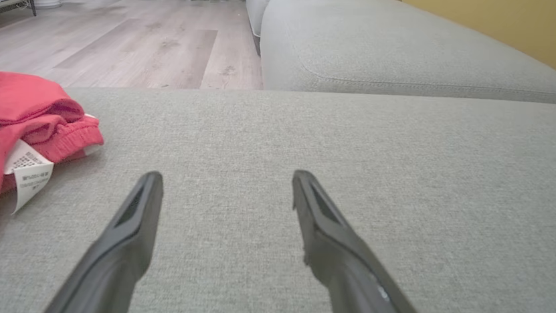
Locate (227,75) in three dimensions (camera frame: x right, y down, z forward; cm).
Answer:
(-23.1, -37.2, 147.7)

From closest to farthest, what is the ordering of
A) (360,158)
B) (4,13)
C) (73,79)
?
(360,158)
(73,79)
(4,13)

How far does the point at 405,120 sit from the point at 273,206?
0.635 ft

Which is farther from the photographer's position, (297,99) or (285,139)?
(297,99)

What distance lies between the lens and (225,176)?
0.237 meters

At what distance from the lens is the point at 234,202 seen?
0.216 m

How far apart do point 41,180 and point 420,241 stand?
0.790 feet

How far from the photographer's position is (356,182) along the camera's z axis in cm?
24.6

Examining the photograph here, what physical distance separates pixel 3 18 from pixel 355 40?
9.019 feet

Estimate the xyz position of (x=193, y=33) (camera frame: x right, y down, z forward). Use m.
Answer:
(-0.552, -0.809, 2.077)

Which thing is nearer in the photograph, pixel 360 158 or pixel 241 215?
pixel 241 215

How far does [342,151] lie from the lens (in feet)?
0.916

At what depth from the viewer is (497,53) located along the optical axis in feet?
2.362

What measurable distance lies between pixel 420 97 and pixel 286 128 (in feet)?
0.674

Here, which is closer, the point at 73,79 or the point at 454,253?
the point at 454,253

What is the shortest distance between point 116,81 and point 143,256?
1.427 m

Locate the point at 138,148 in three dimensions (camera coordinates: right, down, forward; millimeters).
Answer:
(-115, -6, 257)

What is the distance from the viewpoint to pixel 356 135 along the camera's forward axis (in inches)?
12.10

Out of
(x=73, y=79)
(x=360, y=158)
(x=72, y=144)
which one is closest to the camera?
(x=72, y=144)

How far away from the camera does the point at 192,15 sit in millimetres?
2560

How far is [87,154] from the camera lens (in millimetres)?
243

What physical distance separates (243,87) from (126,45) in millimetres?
866

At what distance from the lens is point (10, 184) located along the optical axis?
0.188 metres
